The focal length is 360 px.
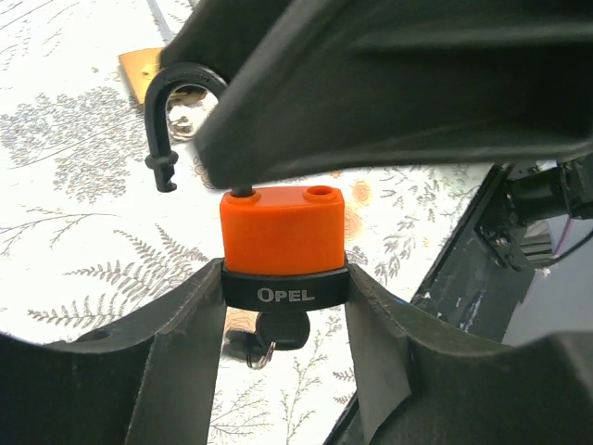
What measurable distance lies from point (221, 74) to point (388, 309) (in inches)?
3.40

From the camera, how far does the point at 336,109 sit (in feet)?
0.217

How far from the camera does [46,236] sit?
0.237m

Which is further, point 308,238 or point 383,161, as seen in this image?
point 308,238

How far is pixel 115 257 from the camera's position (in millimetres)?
254

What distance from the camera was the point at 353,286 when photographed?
0.125 metres

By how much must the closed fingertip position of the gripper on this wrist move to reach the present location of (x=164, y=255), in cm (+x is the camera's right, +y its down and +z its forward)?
(-9.1, 0.4, 12.0)

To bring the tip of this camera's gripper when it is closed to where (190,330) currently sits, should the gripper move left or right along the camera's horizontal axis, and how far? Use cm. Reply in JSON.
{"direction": "left", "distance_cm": 2.4}

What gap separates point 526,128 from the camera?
7.6cm

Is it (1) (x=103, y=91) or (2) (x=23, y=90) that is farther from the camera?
(1) (x=103, y=91)

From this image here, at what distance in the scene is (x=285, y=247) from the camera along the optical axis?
0.121 metres

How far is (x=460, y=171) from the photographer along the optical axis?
0.465 m

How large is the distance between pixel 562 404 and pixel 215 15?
0.116 m

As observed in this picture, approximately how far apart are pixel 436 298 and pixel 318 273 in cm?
31.3

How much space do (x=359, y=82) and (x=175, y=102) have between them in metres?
0.262

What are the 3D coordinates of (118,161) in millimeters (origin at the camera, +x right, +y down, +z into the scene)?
(-128, -48, 270)

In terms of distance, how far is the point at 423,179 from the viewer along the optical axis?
427 millimetres

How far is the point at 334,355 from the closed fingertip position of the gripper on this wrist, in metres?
0.196

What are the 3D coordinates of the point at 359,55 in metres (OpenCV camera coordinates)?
(0.012, -0.029, 0.061)

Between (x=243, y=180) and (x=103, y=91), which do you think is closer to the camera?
(x=243, y=180)

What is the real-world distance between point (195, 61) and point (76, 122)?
20.0 centimetres

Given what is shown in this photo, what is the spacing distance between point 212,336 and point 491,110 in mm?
103

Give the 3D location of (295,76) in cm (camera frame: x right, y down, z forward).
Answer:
(0.1, -2.5, 6.0)

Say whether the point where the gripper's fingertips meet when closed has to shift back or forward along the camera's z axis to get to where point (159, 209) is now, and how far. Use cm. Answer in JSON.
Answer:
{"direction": "forward", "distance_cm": 12.6}

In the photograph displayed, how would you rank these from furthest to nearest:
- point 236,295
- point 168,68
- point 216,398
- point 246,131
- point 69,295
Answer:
point 216,398 → point 69,295 → point 236,295 → point 168,68 → point 246,131

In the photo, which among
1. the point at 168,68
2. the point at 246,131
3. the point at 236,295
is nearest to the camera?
the point at 246,131

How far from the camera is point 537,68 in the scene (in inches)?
2.89
